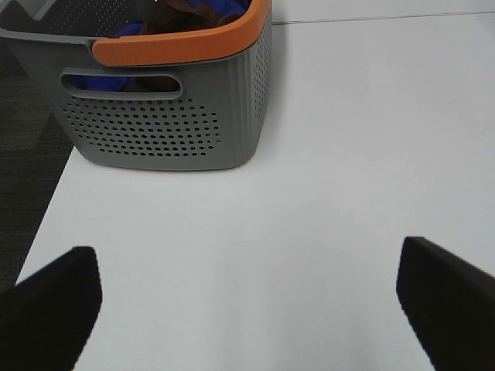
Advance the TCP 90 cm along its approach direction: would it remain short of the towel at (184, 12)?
nope
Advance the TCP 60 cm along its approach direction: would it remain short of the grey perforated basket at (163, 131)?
nope
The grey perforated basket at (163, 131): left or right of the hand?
left
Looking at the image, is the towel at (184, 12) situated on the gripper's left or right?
Confirmed: left.
